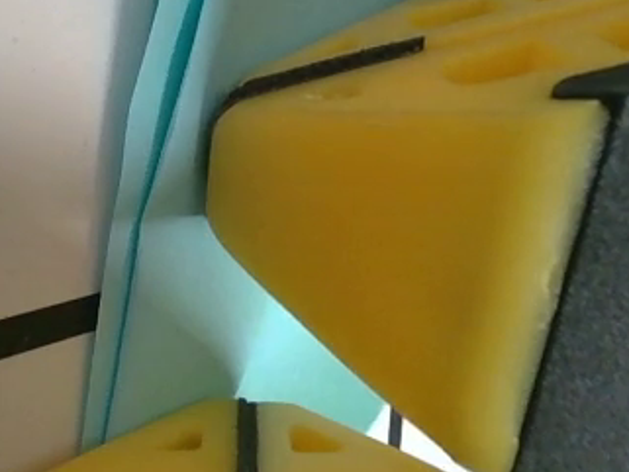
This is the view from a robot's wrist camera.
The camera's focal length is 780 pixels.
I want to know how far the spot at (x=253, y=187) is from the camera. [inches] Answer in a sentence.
The spot at (x=253, y=187) sits 3.1in from the camera.
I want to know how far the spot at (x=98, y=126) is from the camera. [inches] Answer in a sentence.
The spot at (x=98, y=126) sits 2.9in from the camera.
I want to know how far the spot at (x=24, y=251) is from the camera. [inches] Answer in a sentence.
The spot at (x=24, y=251) sits 2.8in from the camera.
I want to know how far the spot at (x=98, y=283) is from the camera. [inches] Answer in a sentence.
The spot at (x=98, y=283) sits 3.1in from the camera.
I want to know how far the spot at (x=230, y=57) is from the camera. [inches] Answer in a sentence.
The spot at (x=230, y=57) sits 3.4in from the camera.
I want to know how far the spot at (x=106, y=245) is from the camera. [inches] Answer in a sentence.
The spot at (x=106, y=245) sits 3.1in from the camera.
